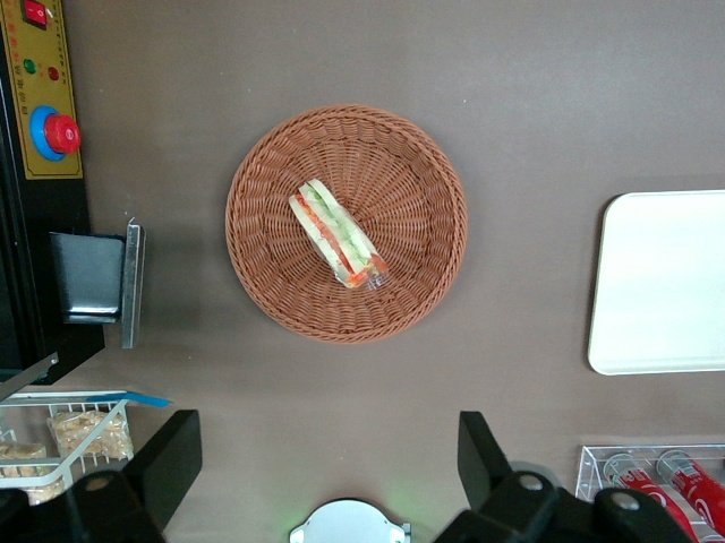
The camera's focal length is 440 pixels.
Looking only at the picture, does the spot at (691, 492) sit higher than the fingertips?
No.
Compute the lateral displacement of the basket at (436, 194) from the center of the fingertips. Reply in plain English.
10.2 centimeters right.
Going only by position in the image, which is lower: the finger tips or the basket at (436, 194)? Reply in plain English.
The finger tips are lower in the image.
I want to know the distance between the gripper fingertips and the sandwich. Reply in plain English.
Estimated at 34.7 centimeters.
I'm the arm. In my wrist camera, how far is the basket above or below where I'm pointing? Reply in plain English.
9.1 centimeters up in the wrist view.
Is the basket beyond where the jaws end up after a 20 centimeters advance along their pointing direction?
yes
